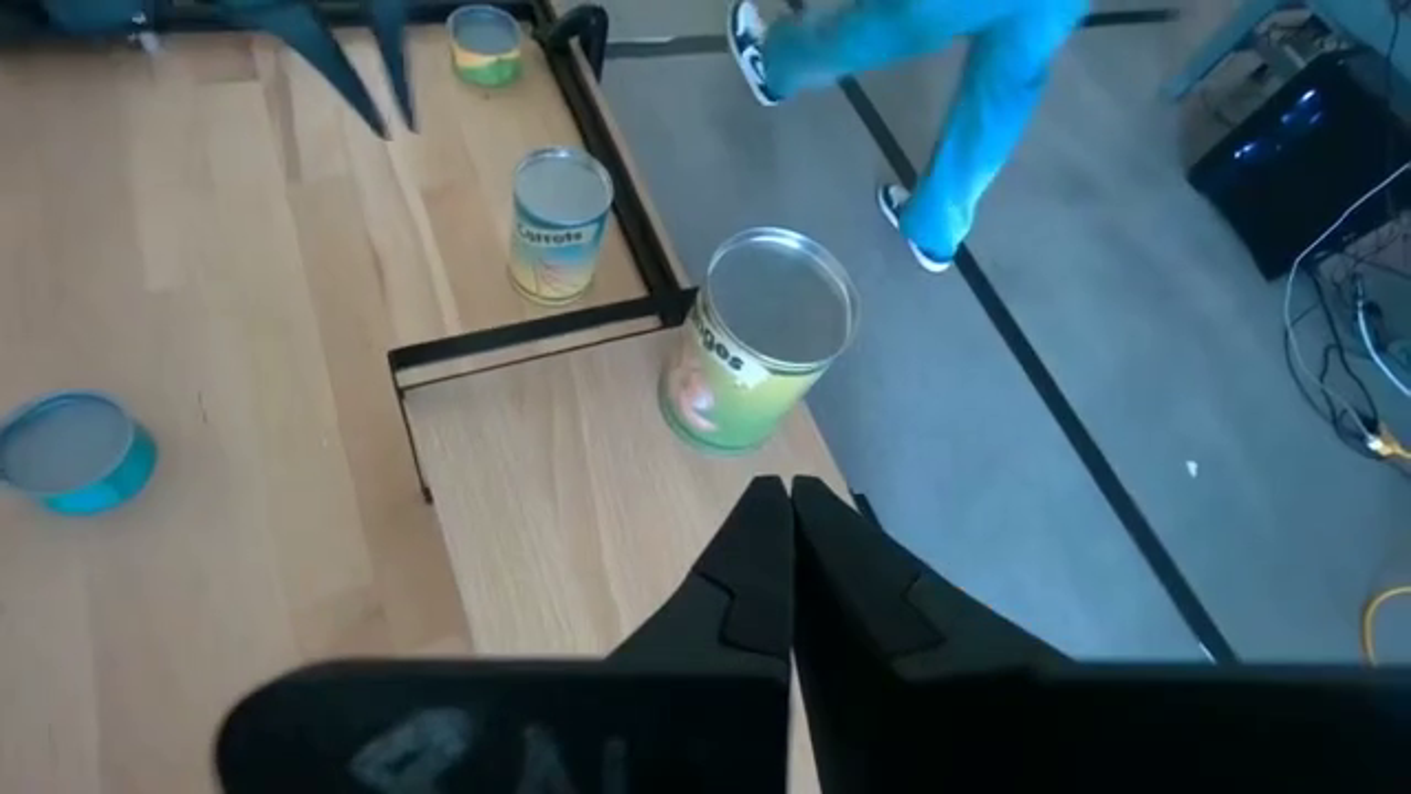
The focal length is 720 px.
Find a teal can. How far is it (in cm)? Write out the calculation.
Pixel: (76, 444)
Opposite edges: (79, 391), (79, 514)
Span in pixels = 514 - 391 = 123 px
Actual span ≈ 7.1 cm
Depth = focal length · actual span / span in pixels = 720 · 7.1 / 123 = 41.6 cm
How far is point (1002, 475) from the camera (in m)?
1.63
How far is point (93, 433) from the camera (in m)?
0.40
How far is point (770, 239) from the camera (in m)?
0.31
